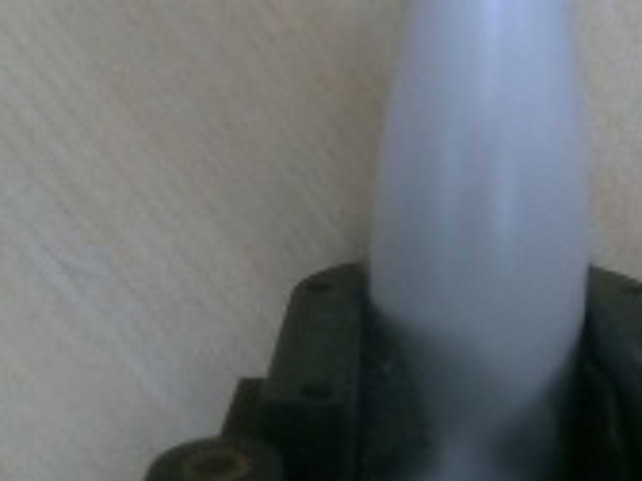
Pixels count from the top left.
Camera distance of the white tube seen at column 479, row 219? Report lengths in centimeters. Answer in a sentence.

It's about 8.0 centimetres away.

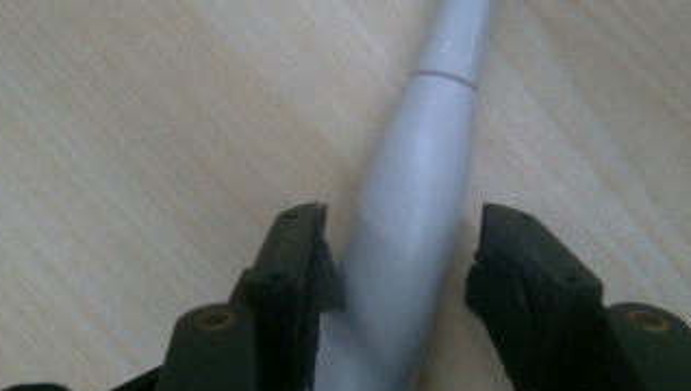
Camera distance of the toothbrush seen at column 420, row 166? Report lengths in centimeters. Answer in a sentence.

It's about 9.3 centimetres away.

